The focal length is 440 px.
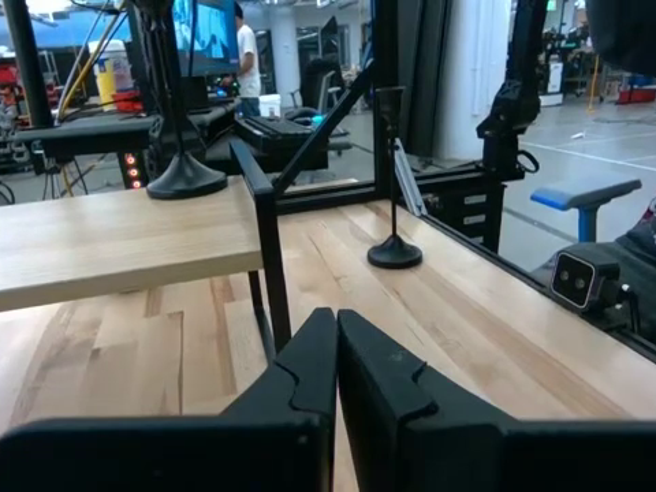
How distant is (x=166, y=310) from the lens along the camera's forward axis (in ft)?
1.451

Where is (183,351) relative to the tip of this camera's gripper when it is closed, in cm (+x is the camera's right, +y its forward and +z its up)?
(-13.1, 27.4, -7.4)

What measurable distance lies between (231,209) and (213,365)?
150 millimetres

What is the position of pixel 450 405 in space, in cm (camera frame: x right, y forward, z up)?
(1.7, 6.3, -2.2)

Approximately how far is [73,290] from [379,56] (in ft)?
2.005

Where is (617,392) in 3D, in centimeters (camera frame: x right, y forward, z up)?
(20.1, 32.1, -10.3)

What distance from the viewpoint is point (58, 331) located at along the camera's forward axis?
41.9cm

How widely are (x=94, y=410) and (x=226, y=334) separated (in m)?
0.124

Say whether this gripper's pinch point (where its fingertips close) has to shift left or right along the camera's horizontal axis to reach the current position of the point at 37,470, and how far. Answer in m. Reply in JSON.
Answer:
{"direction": "left", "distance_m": 0.027}

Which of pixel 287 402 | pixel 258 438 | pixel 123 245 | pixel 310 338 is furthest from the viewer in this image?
pixel 123 245

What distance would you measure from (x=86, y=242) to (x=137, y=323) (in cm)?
19.7

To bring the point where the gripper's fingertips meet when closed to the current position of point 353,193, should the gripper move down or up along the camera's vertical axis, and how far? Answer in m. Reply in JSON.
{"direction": "up", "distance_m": 0.104}

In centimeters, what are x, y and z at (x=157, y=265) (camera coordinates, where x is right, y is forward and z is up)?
(-8.4, 21.2, -1.0)

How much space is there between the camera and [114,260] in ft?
0.733

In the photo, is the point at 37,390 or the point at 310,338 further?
the point at 37,390

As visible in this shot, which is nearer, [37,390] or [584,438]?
[584,438]

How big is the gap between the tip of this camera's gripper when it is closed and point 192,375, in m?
0.284

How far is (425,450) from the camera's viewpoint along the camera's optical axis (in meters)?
0.053

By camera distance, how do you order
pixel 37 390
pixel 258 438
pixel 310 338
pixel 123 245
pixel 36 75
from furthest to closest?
pixel 36 75
pixel 37 390
pixel 123 245
pixel 310 338
pixel 258 438

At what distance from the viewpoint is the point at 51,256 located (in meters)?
0.235

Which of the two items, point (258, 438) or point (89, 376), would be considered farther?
point (89, 376)

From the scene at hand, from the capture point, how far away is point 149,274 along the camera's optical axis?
21.1cm

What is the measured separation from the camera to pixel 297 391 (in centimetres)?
6.5

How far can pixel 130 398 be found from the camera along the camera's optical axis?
33.4 centimetres

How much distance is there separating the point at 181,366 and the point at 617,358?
34.7 cm

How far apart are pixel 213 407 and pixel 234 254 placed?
0.160 metres

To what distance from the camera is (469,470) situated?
42mm
